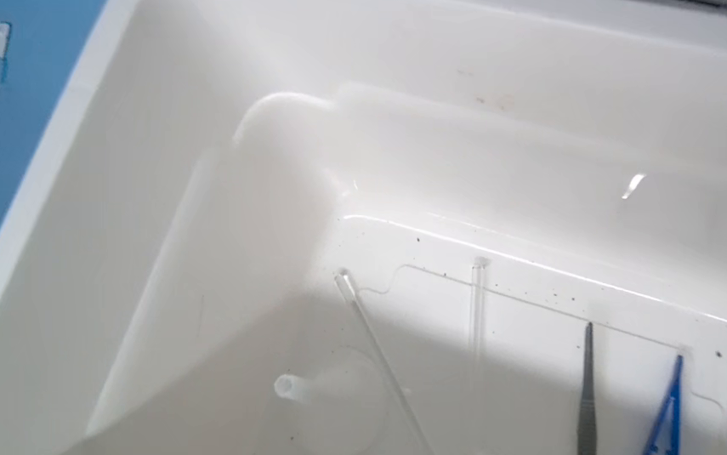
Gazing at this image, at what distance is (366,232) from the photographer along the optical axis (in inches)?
14.16

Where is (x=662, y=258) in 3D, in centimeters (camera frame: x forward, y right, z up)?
(26.2, 14.6, -1.4)

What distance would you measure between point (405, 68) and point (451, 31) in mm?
30

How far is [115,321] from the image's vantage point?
23.6cm

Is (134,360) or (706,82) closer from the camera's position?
(706,82)

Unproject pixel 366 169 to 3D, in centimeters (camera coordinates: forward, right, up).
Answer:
(31.5, 0.3, 2.7)

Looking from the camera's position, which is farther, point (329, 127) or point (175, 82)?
point (329, 127)

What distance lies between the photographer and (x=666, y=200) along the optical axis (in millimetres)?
223

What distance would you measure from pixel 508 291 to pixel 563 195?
0.083 meters

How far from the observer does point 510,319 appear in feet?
1.033

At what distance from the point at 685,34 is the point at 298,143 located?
0.610 feet

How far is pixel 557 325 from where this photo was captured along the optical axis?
305mm

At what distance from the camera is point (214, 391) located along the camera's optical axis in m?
0.294

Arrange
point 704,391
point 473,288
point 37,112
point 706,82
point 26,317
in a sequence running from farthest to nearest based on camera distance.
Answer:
point 37,112 > point 473,288 > point 704,391 > point 26,317 > point 706,82

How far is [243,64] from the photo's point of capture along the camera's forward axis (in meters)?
0.259

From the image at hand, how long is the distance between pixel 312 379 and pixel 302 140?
0.130 meters

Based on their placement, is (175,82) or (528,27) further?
(175,82)

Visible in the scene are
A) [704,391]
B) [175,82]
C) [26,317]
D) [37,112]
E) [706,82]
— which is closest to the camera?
[706,82]

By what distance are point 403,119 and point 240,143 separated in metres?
0.076

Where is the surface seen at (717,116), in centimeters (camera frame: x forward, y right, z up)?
(17.6, 11.4, 3.3)

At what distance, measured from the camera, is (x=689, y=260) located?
253 mm

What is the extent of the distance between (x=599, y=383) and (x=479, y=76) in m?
0.172

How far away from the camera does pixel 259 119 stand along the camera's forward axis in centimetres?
28.1
